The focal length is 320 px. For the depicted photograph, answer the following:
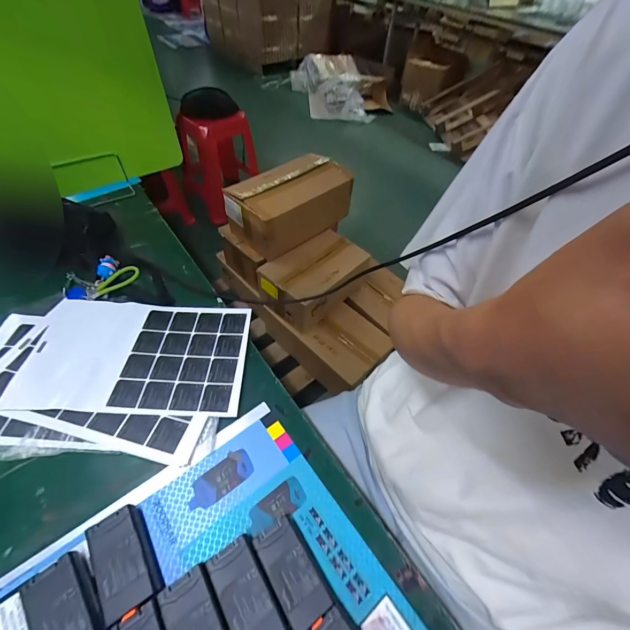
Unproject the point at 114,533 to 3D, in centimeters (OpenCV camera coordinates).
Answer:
(-20.2, 22.0, 31.8)

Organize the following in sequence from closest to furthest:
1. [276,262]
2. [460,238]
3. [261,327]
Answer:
[460,238]
[276,262]
[261,327]

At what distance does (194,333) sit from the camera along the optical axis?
0.49 metres

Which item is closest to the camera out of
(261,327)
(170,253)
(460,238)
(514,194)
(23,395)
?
(514,194)

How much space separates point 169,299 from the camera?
1.752ft

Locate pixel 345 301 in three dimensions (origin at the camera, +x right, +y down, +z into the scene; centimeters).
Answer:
(11.2, -4.9, 114.5)

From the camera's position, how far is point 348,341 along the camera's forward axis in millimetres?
1061

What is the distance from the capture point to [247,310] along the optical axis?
0.52 meters

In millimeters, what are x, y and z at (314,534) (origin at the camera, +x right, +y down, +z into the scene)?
(0, 243, 349)

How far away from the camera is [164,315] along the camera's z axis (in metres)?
0.51

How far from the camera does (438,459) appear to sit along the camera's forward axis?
0.33m

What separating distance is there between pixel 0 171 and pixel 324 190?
2.578ft

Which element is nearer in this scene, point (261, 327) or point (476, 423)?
point (476, 423)

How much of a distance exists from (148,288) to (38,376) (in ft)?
0.64

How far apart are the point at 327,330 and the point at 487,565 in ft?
2.56

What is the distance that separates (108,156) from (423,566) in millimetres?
892

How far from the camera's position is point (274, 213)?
0.95 m

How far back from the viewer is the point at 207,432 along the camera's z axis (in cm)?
40.4

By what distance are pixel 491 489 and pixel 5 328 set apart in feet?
2.17

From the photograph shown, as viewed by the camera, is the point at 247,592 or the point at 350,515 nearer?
the point at 247,592

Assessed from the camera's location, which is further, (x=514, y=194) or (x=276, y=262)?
(x=276, y=262)

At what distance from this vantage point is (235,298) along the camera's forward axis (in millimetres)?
1321

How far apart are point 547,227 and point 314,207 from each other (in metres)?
0.89
